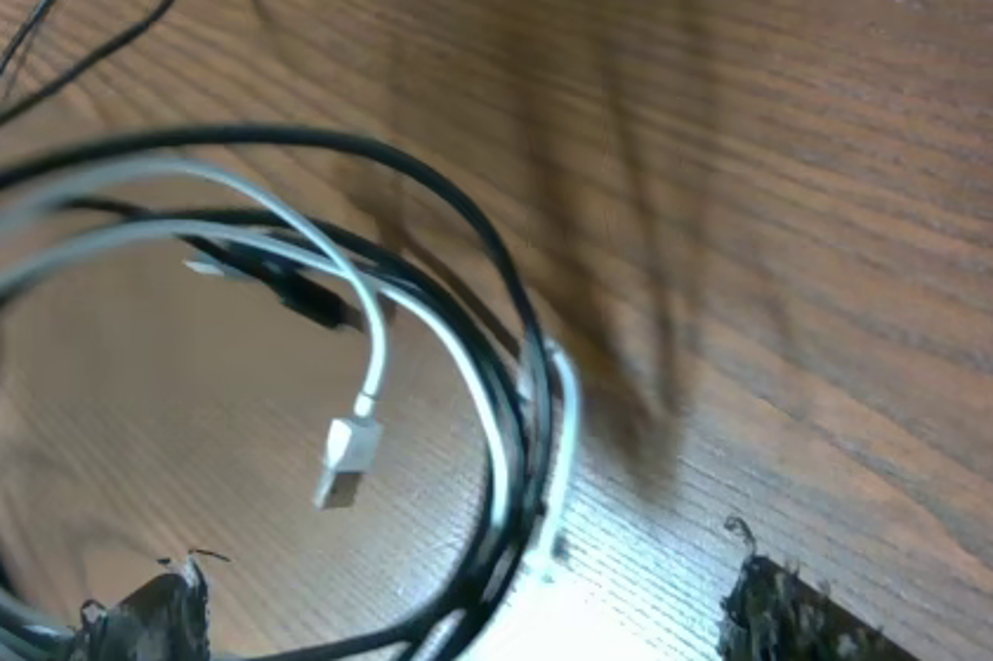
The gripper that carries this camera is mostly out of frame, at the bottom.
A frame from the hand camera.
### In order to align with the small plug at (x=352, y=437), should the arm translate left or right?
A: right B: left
B

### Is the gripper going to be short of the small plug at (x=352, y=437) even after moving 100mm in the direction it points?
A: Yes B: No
A

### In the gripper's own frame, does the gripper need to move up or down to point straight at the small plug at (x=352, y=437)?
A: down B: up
A

